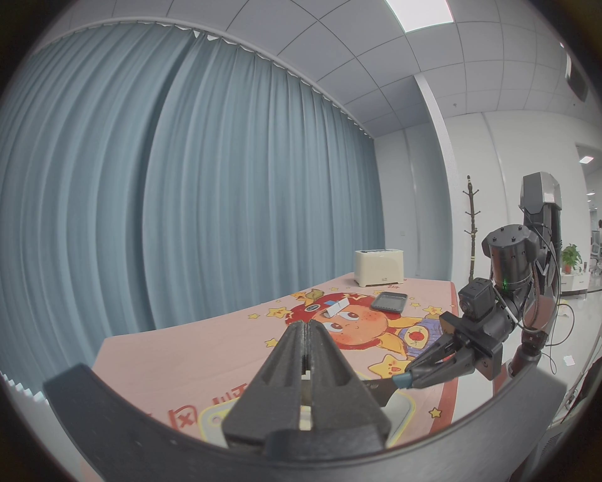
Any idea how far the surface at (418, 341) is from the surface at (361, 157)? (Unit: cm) 264.4 cm
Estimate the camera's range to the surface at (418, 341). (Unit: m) 0.283 m
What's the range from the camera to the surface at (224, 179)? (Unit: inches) 37.6 in
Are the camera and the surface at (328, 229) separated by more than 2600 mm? no
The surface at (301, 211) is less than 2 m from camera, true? yes
